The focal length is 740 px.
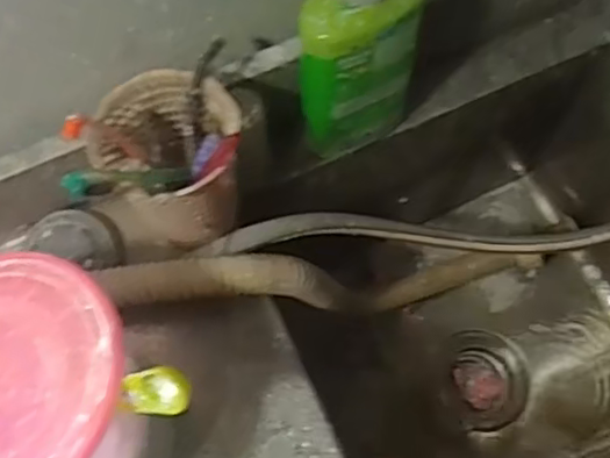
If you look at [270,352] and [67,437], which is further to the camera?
[270,352]

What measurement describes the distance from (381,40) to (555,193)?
0.484m

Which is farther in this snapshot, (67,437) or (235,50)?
(235,50)

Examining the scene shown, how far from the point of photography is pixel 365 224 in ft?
2.211

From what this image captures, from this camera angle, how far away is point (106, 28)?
1.687 ft

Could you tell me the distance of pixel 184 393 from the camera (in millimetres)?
413

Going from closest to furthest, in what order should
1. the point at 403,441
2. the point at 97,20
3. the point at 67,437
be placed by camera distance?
the point at 67,437, the point at 97,20, the point at 403,441

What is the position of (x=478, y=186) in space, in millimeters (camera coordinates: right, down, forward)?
(219, -54, 937)

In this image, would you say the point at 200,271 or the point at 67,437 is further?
the point at 200,271

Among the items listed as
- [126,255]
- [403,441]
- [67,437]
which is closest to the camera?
[67,437]

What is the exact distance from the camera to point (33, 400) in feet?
1.351

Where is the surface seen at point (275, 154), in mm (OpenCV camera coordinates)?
(-26, -67, 655)

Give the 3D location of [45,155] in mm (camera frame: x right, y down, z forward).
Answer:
(-198, -56, 556)

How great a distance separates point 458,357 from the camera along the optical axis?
0.920 metres

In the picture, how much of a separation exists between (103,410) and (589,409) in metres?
0.626

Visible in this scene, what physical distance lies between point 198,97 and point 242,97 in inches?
2.39

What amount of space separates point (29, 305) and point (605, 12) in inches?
22.75

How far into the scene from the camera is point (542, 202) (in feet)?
3.054

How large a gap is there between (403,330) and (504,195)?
0.728 ft

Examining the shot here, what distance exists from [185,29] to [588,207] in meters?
0.561

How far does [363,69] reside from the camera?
538 mm

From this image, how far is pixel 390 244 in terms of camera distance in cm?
92.0

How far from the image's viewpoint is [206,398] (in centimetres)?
58.3
